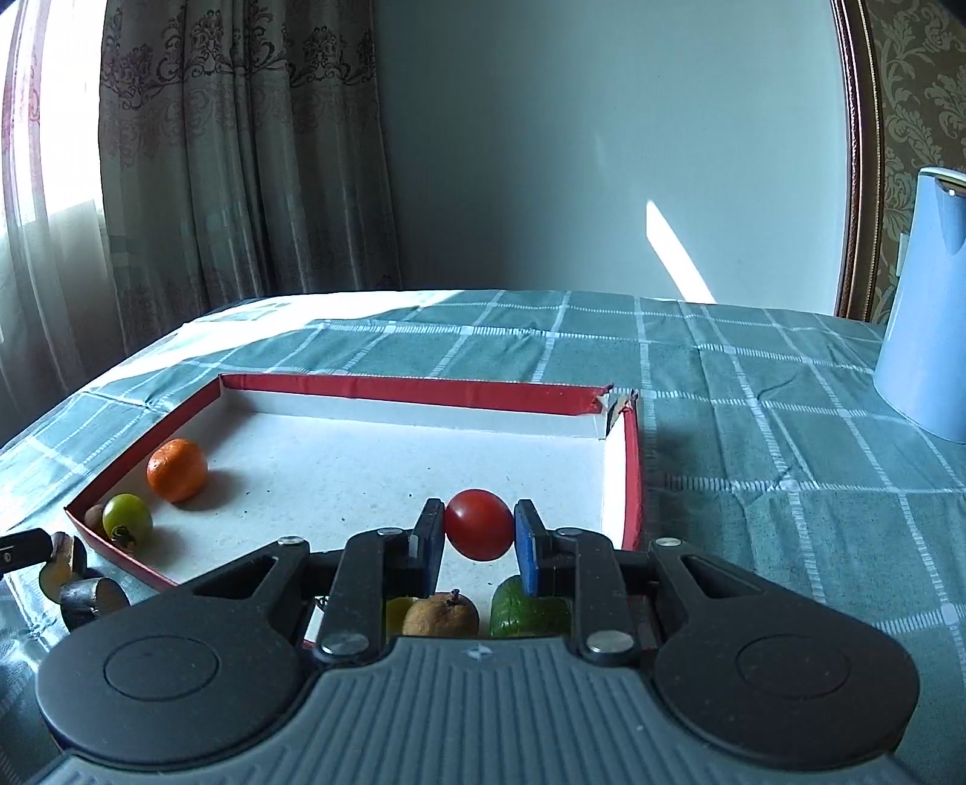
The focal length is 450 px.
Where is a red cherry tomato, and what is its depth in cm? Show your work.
Pixel: (479, 523)
Endpoints: (479, 489), (479, 561)
Size in pixels = 561 - 489 = 72 px
True size ≈ 2.2 cm
Depth = focal length * true size / size in pixels = 450 * 2.2 / 72 = 13.8 cm
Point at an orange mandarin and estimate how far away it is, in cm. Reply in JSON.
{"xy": [177, 470], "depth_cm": 23.7}
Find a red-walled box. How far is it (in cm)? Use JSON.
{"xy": [633, 464], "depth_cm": 21.5}
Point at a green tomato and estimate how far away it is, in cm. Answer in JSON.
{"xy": [126, 519], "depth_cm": 19.4}
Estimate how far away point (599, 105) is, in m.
0.851
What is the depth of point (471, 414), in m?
0.297
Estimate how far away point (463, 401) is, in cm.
29.7
